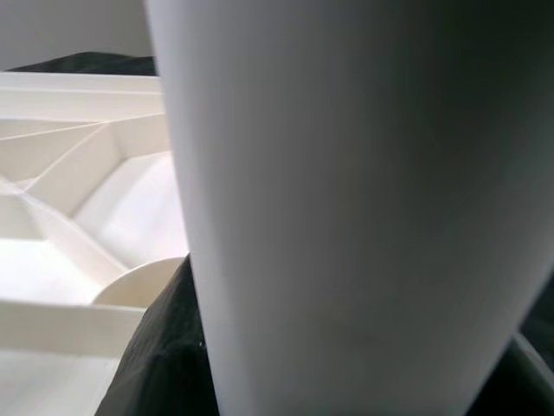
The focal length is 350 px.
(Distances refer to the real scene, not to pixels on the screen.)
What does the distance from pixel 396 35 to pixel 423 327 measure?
4.3 centimetres

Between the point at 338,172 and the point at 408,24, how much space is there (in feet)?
0.058

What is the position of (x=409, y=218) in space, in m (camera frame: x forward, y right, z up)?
(0.046, 0.018, -0.002)

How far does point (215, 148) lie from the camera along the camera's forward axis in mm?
46

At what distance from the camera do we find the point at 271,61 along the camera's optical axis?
39 millimetres

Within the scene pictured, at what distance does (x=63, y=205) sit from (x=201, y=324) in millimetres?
246

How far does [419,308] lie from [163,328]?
0.139 feet

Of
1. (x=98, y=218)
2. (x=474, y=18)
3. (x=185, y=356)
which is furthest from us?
(x=98, y=218)

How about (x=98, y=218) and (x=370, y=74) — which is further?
(x=98, y=218)

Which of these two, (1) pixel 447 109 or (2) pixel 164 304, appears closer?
(1) pixel 447 109

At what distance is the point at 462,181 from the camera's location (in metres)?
0.044

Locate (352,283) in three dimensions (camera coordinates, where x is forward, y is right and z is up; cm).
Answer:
(5.1, 1.1, -1.2)

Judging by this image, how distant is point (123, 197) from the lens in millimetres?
285

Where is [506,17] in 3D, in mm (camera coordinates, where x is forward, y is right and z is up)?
(36, 24, 19)

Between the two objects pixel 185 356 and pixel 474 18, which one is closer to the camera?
pixel 474 18

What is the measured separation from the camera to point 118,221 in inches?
10.30

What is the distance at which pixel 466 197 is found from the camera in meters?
0.045

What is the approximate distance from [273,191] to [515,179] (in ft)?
0.104

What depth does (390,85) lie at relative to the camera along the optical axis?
0.039 metres

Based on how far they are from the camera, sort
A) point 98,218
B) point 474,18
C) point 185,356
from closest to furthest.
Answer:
point 474,18 < point 185,356 < point 98,218

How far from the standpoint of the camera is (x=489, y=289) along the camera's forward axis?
2.12 inches

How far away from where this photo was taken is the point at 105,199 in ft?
0.926

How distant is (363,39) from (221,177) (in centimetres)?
2.4
